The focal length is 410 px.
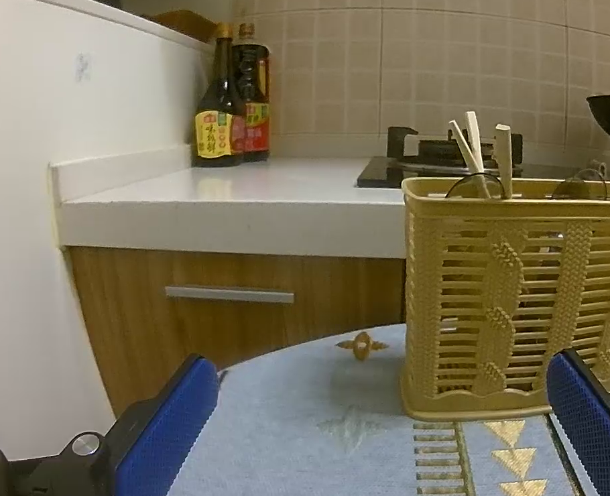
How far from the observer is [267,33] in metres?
0.891

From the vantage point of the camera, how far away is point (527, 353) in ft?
0.710

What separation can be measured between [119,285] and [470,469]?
40.5 cm

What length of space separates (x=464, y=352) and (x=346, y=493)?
10.8 cm

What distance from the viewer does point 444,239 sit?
0.673 feet

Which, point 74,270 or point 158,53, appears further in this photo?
point 158,53

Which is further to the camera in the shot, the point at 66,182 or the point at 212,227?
the point at 66,182

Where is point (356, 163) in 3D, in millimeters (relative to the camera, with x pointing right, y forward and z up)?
(95, 766, 160)

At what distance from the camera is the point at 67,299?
449 millimetres

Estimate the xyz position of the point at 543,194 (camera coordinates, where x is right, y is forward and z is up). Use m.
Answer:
(0.164, 0.251, 0.038)

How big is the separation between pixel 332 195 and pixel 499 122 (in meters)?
0.654

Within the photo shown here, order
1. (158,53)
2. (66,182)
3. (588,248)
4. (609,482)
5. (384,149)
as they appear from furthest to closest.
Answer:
1. (384,149)
2. (158,53)
3. (66,182)
4. (588,248)
5. (609,482)

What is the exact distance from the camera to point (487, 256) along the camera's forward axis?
0.202m

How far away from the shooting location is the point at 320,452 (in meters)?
0.229

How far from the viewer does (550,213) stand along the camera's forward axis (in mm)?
187

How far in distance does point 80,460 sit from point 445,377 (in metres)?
0.218

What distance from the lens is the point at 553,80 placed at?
0.783 m

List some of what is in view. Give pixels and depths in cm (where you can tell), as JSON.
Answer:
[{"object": "white fridge", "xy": [2, 174]}, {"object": "white kitchen counter", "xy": [223, 194]}, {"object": "tan slatted plastic utensil basket", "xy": [541, 298], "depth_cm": 20.3}, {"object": "blue patterned cloth", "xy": [317, 476], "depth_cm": 20.9}]
